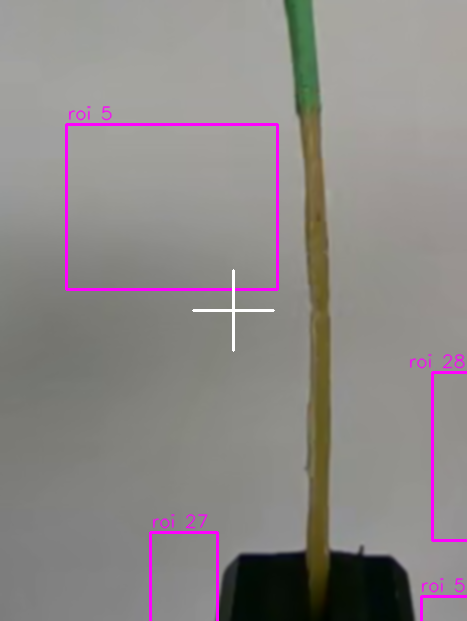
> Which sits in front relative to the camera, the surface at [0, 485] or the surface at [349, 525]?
the surface at [0, 485]
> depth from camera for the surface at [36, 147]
0.432 meters
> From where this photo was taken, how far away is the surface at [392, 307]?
0.560 meters
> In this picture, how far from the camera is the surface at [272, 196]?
0.509 meters
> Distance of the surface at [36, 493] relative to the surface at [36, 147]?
0.183 meters
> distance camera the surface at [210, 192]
0.486 meters
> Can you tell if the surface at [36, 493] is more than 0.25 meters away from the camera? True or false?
true
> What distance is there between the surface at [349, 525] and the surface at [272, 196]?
0.224 meters
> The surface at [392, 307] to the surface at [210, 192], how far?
0.165 meters
